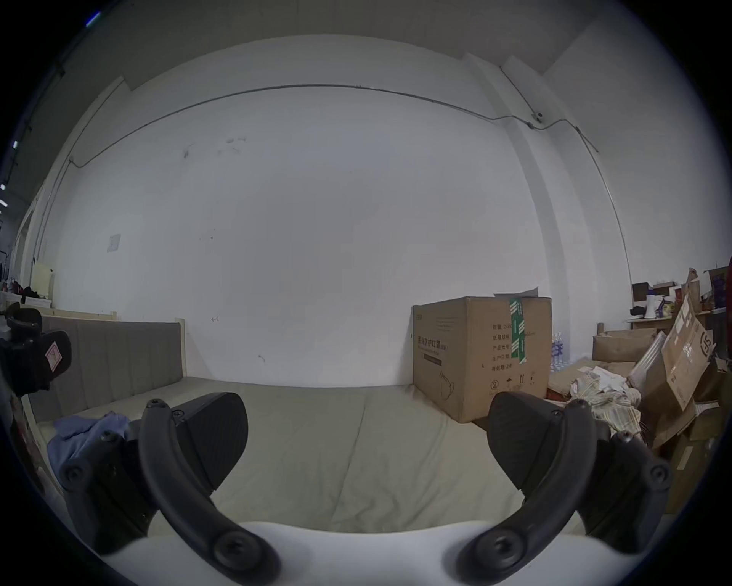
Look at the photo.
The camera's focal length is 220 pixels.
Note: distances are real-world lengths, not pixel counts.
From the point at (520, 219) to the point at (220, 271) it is 245.9 centimetres.
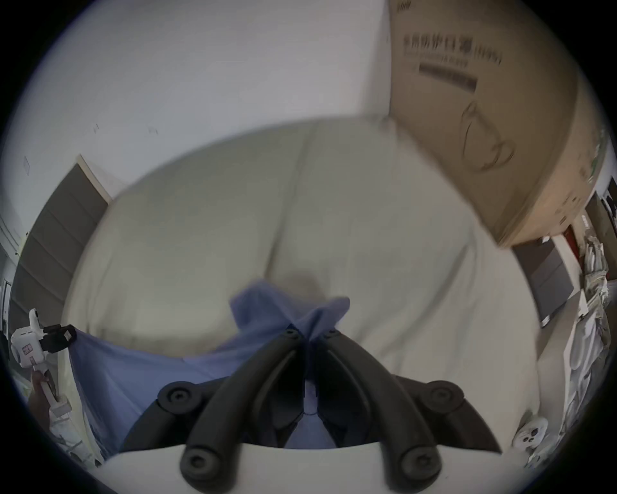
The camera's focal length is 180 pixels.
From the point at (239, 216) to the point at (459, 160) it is 45.2 centimetres.
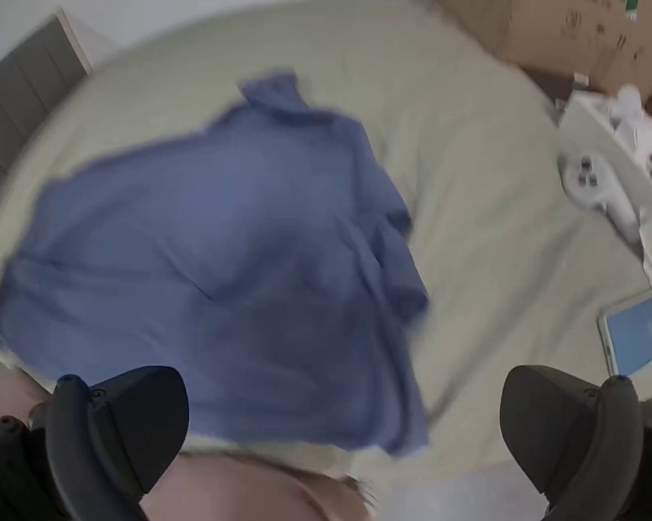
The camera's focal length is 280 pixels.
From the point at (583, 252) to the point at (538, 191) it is 8.8 centimetres.
